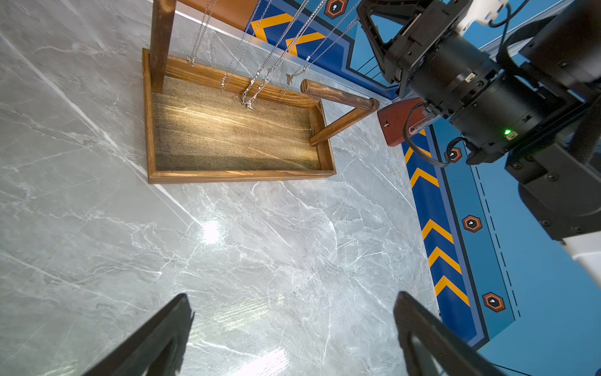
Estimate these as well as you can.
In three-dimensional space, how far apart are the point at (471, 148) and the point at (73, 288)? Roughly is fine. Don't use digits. forty-two centimetres
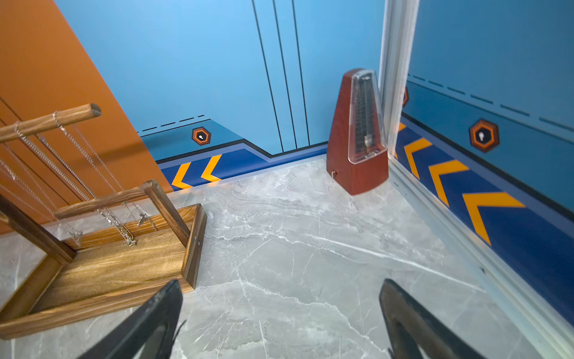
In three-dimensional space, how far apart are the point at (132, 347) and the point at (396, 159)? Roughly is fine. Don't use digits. fifty-eight centimetres
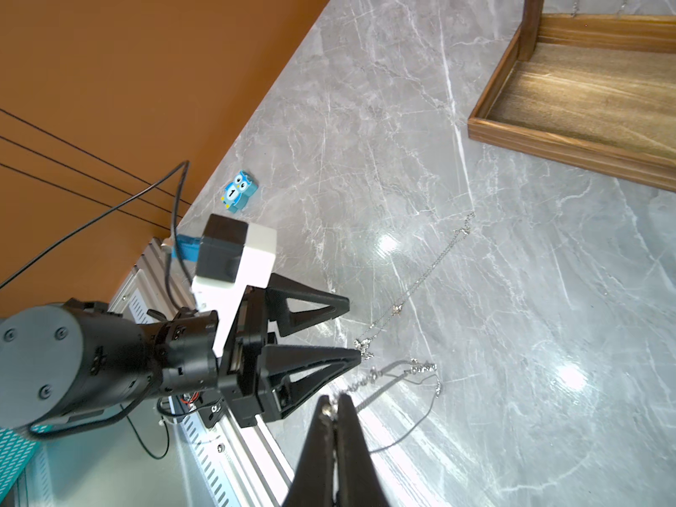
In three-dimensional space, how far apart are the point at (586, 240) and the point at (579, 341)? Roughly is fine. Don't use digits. ten centimetres
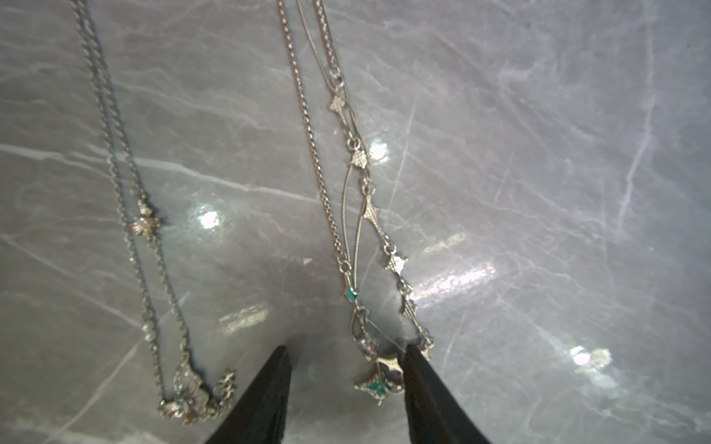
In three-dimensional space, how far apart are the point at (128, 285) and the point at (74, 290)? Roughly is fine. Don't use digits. two centimetres
